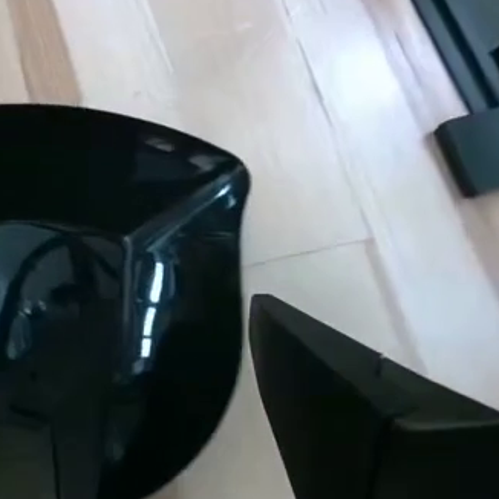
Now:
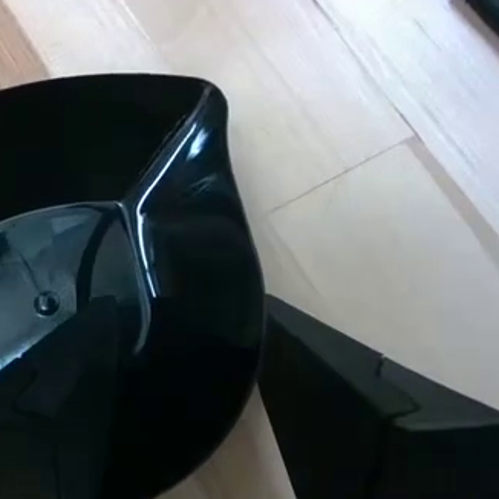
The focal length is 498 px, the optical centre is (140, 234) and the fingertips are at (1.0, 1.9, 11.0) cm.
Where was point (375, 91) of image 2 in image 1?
[350, 192]
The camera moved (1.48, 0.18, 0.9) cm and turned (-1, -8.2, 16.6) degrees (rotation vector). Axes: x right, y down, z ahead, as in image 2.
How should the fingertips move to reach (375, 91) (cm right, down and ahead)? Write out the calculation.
Same point in image 1: (350, 192)
Lens distortion: small
Corrected for the turn = (350, 192) rotated by (1, 8.2, -16.6) degrees = (415, 106)
Parallax in x = 415 - 375 = 40 px
Pixels from centre = 415 - 140 = 275 px
Depth = (focal length * move right - pixels from centre * move ahead) / parallax = (498 * 1.48 - 275 * 0.9) / 40 = (737.04 - 247.5) / 40 = 489.54 / 40 = 12.2 cm
Right of the camera = (x - centre x) * depth / focal length = (375 - 140) * 12.2 / 498 = 5.8 cm
Down from the camera = (y - centre y) * depth / focal length = (91 - 234) * 12.2 / 498 = -3.5 cm
Offset = (right, down, depth) - fingertips = (5.8, -3.5, 12.2) - (1.0, 1.9, 11.0) = (4.8, -5.4, 1.2) cm
If I closed now, would that point be between the fingertips? no
